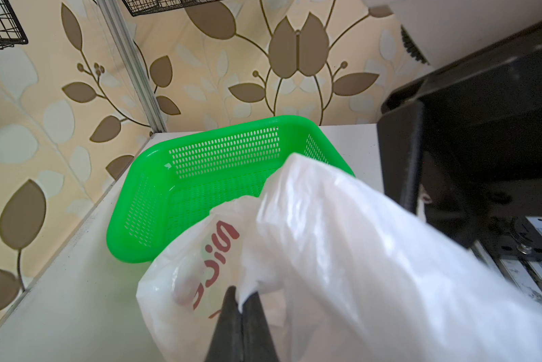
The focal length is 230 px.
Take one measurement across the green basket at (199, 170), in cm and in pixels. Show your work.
Real size ~ 38.6 cm
Edge pixels: (110, 220), (321, 132)
Size in pixels = sqrt((321 - 110)**2 + (220 - 132)**2) = 229 px
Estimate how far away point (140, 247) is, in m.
0.361
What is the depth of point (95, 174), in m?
0.552
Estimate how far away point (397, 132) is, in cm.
10.8
